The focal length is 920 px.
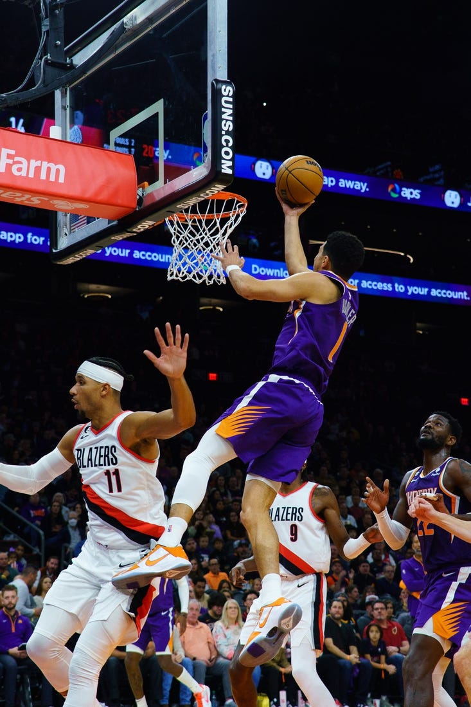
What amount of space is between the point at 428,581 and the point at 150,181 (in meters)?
3.70

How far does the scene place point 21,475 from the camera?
6.45m

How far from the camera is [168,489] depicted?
1698 cm

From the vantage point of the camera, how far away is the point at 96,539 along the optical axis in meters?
6.08

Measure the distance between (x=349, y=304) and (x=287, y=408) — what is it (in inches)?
32.0

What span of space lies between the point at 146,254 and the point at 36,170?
1303 cm

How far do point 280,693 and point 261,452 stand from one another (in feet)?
24.8

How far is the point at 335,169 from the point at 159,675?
47.3 ft

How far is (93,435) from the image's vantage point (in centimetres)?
621

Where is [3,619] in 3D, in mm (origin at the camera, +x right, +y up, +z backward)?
(-2668, -3053, -10602)

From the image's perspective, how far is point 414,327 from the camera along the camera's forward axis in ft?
95.2

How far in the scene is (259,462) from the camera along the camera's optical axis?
5426mm

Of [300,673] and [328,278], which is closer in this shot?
[328,278]

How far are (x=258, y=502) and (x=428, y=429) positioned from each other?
2.33 m

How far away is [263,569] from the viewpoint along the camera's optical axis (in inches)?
203

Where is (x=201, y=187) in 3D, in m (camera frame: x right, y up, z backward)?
(-0.24, 1.18, -6.55)

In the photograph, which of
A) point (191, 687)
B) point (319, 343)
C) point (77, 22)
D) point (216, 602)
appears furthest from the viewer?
point (77, 22)

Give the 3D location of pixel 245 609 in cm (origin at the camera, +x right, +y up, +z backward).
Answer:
(14, -358, -1289)

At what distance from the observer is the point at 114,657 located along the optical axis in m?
11.2

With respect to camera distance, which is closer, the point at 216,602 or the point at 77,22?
the point at 216,602

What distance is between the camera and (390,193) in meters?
22.8

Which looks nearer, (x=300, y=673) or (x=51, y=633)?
(x=51, y=633)

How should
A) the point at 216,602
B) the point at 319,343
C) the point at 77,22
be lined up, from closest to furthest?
1. the point at 319,343
2. the point at 216,602
3. the point at 77,22
